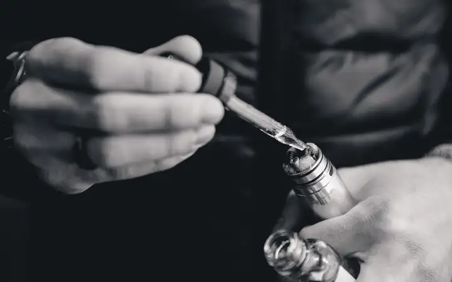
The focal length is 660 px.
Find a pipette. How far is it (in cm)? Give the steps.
Location: (238, 106)
Opposite edges: (165, 53), (303, 150)
Size in the image = sqrt((303 - 165)^2 + (150 - 53)^2) = 169 px
Real size ≈ 8.5 cm
Depth = focal length * real size / size in the image = 660 * 8.5 / 169 = 33.2 cm
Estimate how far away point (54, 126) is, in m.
0.310
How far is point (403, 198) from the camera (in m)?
0.364
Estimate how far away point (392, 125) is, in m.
0.459
